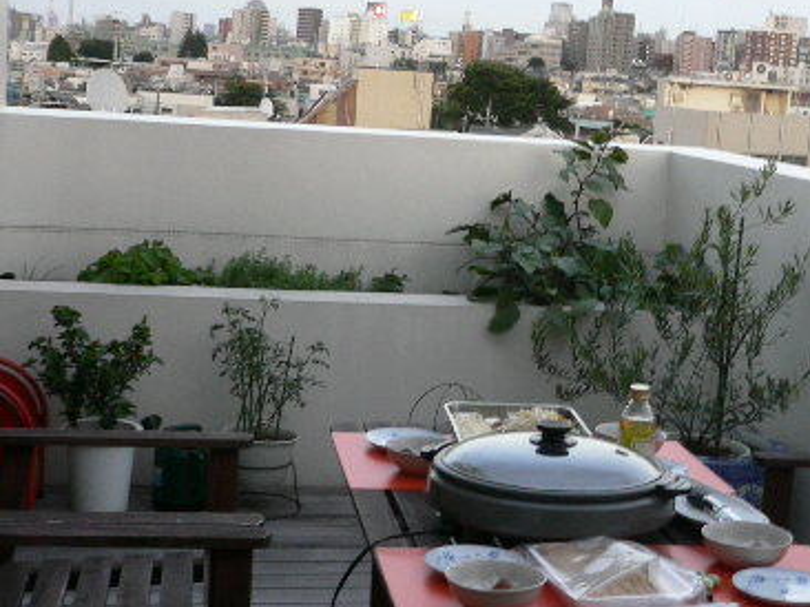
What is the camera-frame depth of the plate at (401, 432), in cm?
302.5
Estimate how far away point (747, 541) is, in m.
2.401
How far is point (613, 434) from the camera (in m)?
3.002
